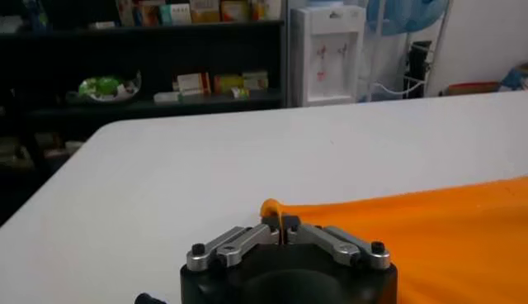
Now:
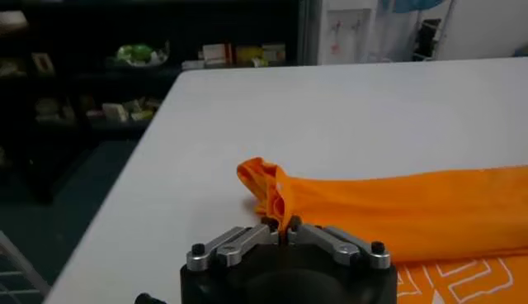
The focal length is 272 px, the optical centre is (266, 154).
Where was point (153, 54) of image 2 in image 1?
[119, 87]
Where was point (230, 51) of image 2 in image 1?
[208, 81]
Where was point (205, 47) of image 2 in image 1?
[179, 77]
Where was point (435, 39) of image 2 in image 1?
[426, 61]
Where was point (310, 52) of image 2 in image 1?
[295, 79]
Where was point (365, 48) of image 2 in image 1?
[354, 74]
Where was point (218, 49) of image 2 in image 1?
[194, 79]
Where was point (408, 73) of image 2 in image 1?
[423, 117]
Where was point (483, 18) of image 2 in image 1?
[474, 39]
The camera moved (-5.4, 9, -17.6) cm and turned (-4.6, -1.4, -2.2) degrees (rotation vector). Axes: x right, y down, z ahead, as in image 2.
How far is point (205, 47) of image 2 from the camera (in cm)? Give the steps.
Match in image 1: (179, 77)
Lens distortion: small
Corrected for the turn = (179, 77) rotated by (4.6, 1.4, 2.2) degrees = (188, 50)
Disparity in x = 188 − 205 = -17 px
Pixels from centre = 188 − 266 = -78 px
Depth = (focal length × move right − pixels from centre × move ahead) / disparity = (272 × (-5.4) − (-78) × (-17.6)) / (-17) = (-1468.8 − 1372.8) / (-17) = -2841.6 / (-17) = 167.2 cm
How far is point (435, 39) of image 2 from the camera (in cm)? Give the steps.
Match in image 1: (426, 61)
Lens distortion: small
Corrected for the turn = (426, 61) rotated by (4.6, 1.4, 2.2) degrees = (444, 41)
Disparity in x = 444 − 435 = 9 px, too small to triangulate
Estimated depth ≈ 164.1 cm
